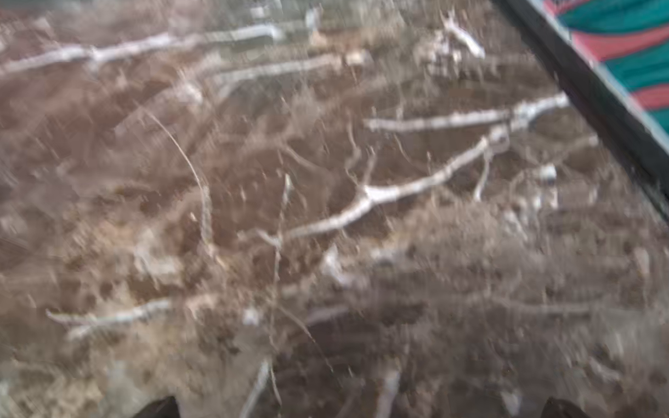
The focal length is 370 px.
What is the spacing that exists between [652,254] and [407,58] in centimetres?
17.0

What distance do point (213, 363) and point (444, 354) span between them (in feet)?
0.323

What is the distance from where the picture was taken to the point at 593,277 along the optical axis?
15.8 centimetres

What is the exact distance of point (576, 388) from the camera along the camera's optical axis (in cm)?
13.8

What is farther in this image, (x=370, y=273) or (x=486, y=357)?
(x=370, y=273)

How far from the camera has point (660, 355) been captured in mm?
139

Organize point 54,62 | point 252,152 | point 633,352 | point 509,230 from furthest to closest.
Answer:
1. point 54,62
2. point 252,152
3. point 509,230
4. point 633,352

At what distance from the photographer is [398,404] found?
144mm

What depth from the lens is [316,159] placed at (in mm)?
210

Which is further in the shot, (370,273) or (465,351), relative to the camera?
(370,273)

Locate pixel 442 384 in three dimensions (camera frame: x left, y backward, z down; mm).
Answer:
(-44, -145, 66)

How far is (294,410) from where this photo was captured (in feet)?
0.487

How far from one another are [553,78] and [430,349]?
0.177m

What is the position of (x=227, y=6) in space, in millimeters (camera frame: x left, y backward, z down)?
(83, -297, -149)

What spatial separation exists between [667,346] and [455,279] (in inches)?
3.36

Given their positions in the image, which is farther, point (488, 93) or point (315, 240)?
point (488, 93)

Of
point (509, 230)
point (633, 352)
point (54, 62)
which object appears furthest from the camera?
point (54, 62)

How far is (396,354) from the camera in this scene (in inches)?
6.04

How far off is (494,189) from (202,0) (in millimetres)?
268

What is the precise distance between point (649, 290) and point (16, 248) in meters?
0.309

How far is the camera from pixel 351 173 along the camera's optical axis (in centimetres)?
20.2

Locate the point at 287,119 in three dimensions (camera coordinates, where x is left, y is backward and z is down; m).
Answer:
(0.028, -0.228, -0.051)

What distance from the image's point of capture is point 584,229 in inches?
6.65
